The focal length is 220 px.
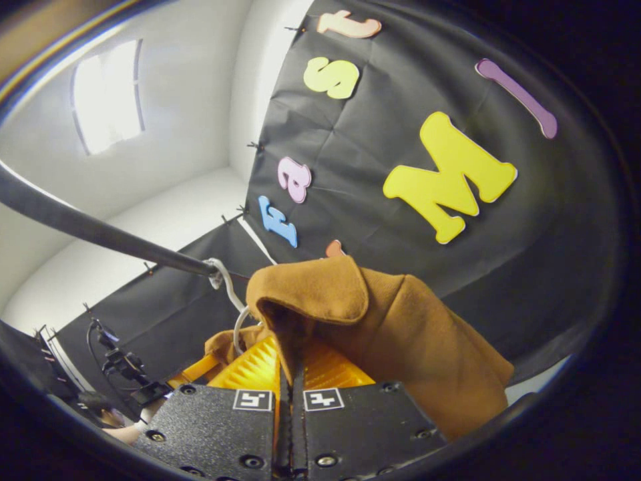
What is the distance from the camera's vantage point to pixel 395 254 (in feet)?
2.243

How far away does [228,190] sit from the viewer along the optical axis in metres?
2.120

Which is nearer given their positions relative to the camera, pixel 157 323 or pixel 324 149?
pixel 324 149

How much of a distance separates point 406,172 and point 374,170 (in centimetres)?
11.7

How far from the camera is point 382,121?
1.752 ft

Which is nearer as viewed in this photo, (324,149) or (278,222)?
(324,149)

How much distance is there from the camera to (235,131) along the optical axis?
178.1 centimetres

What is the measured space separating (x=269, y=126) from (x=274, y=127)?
4.5cm

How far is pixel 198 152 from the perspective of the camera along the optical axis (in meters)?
1.827

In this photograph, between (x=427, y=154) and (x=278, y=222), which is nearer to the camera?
(x=427, y=154)

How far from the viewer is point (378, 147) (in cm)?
58.7

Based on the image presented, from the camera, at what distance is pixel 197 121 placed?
1507 mm

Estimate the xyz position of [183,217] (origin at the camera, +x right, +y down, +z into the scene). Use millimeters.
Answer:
(-1392, -282, 1852)

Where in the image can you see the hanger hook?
(224,277)

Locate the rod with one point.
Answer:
[93, 230]

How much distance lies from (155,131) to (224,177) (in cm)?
105.3

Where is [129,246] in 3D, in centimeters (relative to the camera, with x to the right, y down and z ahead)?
(-13.3, 0.3, 10.5)

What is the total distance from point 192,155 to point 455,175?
231.4cm

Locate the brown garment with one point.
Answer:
(394, 321)

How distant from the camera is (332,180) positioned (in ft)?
2.553
